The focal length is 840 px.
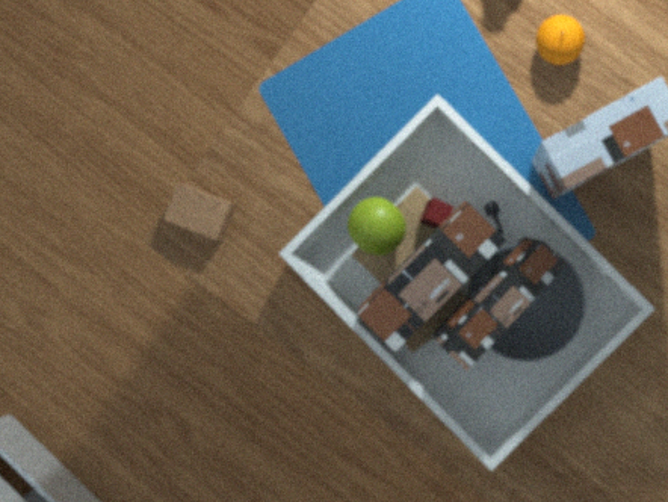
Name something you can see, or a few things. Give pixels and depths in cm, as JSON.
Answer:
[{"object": "box", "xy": [429, 275], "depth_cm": 105.7}, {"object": "cube", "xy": [436, 213], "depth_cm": 111.5}]

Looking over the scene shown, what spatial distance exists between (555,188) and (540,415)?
0.971 ft

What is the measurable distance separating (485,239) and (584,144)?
0.611ft

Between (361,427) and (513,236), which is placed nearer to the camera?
(513,236)

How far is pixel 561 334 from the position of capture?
1.119m

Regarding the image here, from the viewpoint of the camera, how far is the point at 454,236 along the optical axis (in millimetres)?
1049

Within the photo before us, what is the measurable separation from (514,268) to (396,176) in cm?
24.6

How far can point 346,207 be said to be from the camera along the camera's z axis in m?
1.191

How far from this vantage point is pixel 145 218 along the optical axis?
1.960m

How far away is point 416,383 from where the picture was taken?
110.7 centimetres

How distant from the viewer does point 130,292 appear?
6.455ft

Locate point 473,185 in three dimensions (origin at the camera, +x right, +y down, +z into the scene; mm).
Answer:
(196, -92, 1162)

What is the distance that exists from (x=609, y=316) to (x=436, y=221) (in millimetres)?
277

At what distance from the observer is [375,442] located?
6.124 ft

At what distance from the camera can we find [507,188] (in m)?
1.153

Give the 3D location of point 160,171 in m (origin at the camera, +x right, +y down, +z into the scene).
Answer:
(-0.386, -0.180, 1.953)
